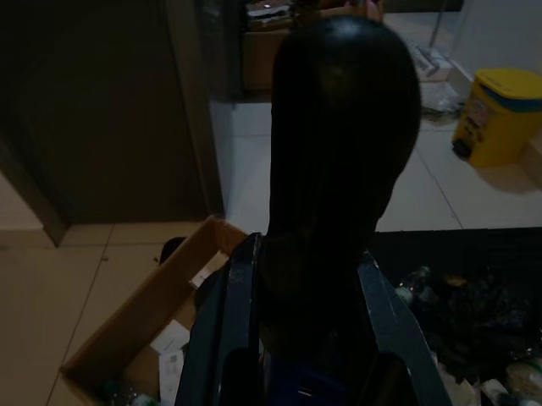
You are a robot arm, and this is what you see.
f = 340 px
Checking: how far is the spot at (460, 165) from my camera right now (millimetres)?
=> 1019
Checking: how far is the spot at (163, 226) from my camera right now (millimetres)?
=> 854
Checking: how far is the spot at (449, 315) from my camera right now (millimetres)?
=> 585
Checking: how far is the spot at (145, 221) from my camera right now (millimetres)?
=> 856
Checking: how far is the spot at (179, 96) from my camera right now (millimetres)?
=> 614
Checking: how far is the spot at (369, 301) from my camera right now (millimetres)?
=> 69
